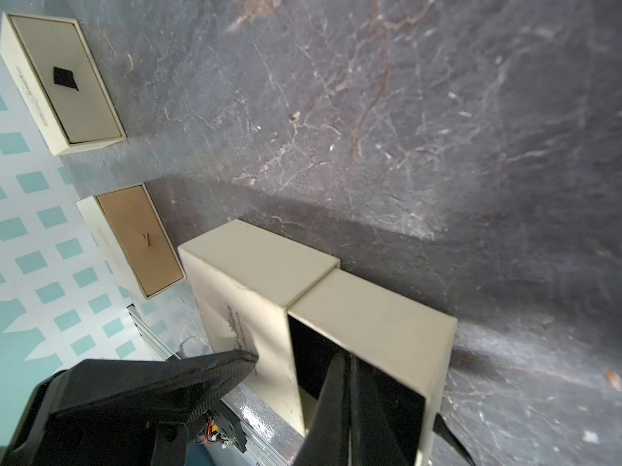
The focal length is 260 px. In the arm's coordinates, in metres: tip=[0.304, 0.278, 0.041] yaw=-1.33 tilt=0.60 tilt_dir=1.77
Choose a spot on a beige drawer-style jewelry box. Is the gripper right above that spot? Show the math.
Beige drawer-style jewelry box: at (45, 51)
Going straight down, the gripper lands at: (387, 320)
Gap right in the picture: about -0.251 m
Gap up in the picture: about 0.110 m
Picture right, in the arm's axes = (cos(yaw), sin(yaw)) = (cos(-1.33), sin(-1.33)) = (0.238, -0.971)
Picture up, in the arm's axes = (-sin(yaw), cos(yaw)) = (0.971, 0.238)
Move = gap right * picture right + gap up * picture up = -0.251 * (0.238, -0.971) + 0.110 * (0.971, 0.238) = (0.047, 0.270) m
New position = tip + move = (0.304, 0.278) + (0.047, 0.270) = (0.351, 0.548) m
Length of the move = sqrt(0.047^2 + 0.270^2) = 0.274 m
Lined up (within 0.02 m)? 0.274 >= 0.02, so no
